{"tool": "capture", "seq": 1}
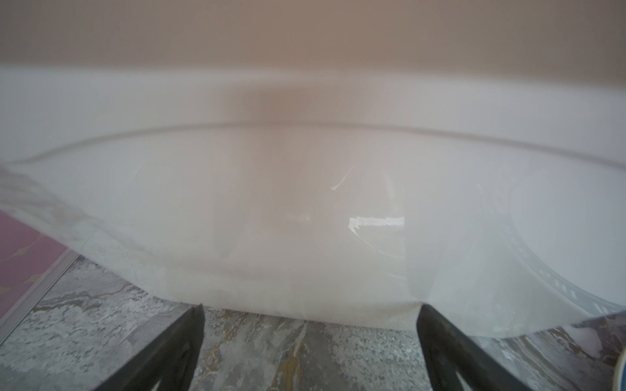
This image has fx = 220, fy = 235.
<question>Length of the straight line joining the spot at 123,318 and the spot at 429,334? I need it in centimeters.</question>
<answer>19</answer>
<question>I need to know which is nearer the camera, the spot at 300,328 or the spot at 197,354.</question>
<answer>spot at 197,354</answer>
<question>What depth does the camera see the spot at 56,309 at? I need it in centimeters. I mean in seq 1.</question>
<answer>16</answer>
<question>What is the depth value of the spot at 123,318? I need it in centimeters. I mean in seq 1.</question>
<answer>15</answer>
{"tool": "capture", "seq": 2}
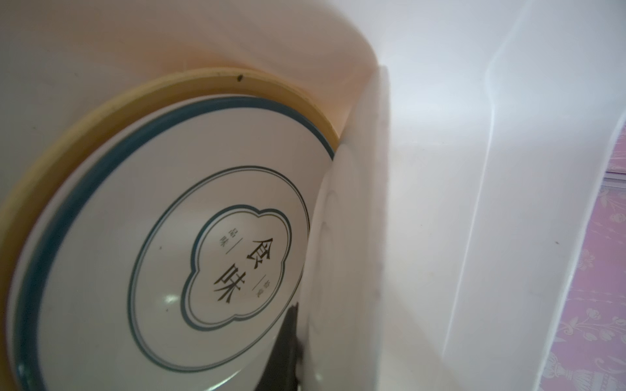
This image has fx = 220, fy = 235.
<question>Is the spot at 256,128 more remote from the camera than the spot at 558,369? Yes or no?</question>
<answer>no</answer>
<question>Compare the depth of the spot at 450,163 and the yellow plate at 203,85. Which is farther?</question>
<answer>spot at 450,163</answer>
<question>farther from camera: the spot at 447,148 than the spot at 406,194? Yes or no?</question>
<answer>no</answer>
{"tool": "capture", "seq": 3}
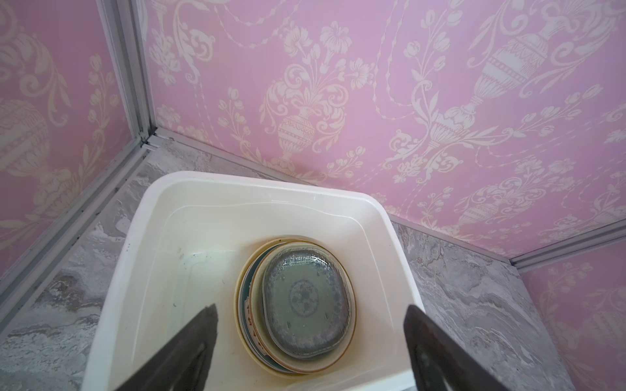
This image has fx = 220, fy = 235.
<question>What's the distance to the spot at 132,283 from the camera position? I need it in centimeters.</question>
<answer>19</answer>
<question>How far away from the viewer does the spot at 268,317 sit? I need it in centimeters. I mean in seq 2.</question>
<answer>14</answer>
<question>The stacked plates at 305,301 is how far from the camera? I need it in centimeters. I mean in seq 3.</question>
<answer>36</answer>
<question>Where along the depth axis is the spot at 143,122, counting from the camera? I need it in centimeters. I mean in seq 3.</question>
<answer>48</answer>
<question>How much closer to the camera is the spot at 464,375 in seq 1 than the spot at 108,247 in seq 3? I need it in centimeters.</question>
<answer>27</answer>
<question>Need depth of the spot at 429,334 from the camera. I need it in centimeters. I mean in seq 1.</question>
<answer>9</answer>
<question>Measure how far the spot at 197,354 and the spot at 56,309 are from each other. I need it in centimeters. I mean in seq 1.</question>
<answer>15</answer>
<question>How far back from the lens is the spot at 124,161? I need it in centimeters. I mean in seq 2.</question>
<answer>7</answer>
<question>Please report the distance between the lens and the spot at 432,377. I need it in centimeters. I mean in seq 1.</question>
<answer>8</answer>
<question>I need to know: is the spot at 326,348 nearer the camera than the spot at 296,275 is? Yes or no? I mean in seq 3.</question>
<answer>yes</answer>
